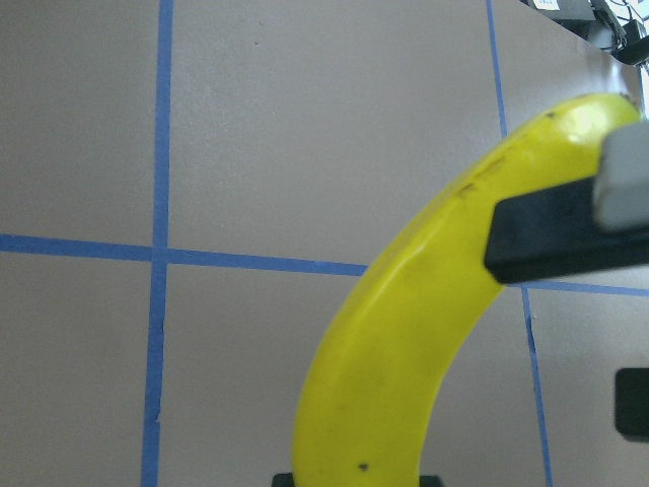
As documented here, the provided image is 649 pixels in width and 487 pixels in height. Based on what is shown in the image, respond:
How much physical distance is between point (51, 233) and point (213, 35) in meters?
0.198

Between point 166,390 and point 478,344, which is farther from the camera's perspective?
point 478,344

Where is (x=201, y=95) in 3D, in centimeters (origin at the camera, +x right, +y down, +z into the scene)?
(-9.3, -11.3, 35.4)

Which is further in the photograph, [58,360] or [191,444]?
[191,444]

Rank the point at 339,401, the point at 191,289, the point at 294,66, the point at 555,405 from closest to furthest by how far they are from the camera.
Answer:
the point at 339,401 → the point at 191,289 → the point at 294,66 → the point at 555,405

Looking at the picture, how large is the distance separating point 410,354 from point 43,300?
237 mm

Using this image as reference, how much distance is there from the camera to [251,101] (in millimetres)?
378

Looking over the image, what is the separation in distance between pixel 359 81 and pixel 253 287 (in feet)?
0.758

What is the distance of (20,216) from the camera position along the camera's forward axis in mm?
274

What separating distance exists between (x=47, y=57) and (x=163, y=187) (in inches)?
4.23

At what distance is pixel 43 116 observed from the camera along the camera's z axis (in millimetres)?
292

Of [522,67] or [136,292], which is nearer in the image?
[136,292]

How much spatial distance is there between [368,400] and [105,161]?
259 mm

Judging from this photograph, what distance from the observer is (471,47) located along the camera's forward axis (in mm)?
563

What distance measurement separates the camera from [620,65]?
79.7cm

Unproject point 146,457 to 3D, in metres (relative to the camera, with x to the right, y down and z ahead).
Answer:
(-0.108, 0.128, 0.284)

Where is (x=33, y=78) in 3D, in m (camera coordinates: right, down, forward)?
(-0.182, -0.105, 0.293)

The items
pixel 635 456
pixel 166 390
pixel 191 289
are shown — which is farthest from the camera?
pixel 635 456

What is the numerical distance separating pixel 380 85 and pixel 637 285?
1.616 feet

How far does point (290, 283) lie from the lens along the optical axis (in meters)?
0.363

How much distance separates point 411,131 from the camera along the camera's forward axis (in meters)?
0.475

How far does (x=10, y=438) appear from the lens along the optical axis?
0.250 meters

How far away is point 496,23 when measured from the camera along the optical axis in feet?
1.988
